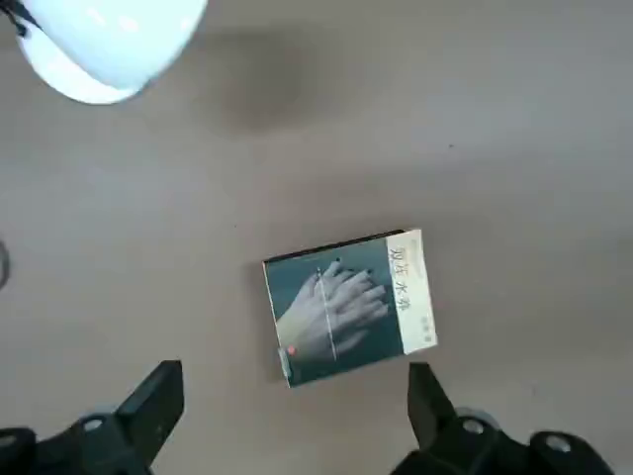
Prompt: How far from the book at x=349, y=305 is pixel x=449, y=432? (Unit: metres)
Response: 0.396 m

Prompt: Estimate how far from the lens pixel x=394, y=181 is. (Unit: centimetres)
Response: 50.0 cm

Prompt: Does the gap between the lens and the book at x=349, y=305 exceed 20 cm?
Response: Yep

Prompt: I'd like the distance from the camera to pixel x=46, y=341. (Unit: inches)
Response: 17.9 in

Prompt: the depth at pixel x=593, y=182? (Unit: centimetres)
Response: 54.6 cm

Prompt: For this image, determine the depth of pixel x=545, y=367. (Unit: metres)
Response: 0.577 m

